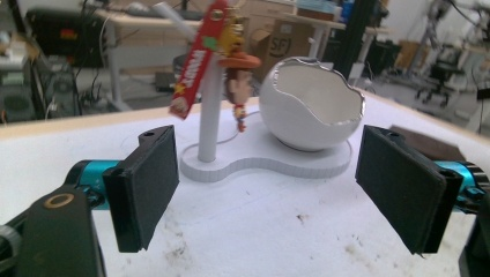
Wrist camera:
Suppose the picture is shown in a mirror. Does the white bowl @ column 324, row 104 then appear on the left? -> Yes
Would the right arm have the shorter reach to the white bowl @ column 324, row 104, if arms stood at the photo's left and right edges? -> Yes
